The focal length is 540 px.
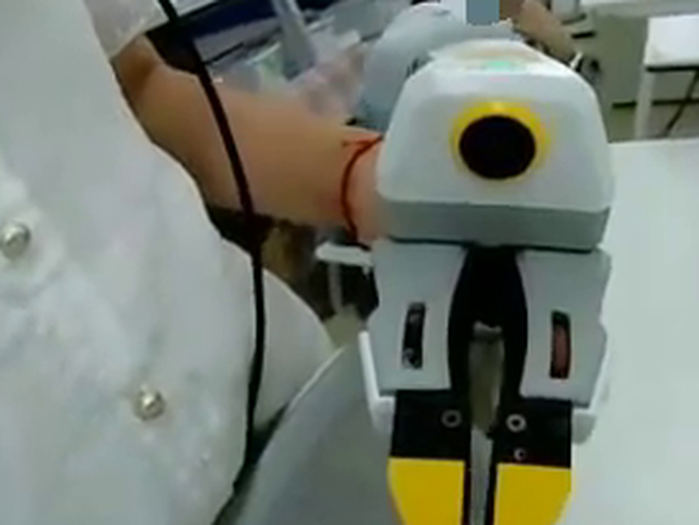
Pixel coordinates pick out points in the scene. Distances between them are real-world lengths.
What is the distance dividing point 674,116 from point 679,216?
197.1 centimetres

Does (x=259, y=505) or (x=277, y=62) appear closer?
(x=259, y=505)

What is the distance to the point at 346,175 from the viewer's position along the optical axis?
0.923 ft

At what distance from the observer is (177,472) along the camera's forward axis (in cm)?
21.0

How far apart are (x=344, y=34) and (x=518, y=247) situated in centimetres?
249.3

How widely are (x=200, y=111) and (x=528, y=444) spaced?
277 mm

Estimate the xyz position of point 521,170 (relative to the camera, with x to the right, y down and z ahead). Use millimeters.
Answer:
(49, -29, 153)

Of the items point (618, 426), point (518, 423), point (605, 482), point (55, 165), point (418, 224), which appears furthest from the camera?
point (618, 426)

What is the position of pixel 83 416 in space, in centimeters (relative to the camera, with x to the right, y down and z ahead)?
(-10.3, 5.0, 18.3)

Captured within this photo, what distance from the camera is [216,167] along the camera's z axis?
31.7 centimetres

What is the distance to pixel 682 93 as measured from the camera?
7.060 ft

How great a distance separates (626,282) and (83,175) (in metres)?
0.442

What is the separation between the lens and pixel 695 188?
0.536 meters

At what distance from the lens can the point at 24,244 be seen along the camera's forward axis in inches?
7.21

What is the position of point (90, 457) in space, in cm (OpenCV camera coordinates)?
(-10.2, 6.5, 18.1)

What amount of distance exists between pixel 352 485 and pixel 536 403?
0.165 meters

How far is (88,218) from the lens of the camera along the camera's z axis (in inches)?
8.31

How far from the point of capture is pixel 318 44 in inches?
82.97

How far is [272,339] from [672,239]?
1.372ft

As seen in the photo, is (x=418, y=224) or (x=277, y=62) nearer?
(x=418, y=224)

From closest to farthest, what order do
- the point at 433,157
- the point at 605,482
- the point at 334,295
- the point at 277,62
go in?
the point at 433,157
the point at 605,482
the point at 334,295
the point at 277,62

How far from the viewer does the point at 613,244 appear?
508 mm
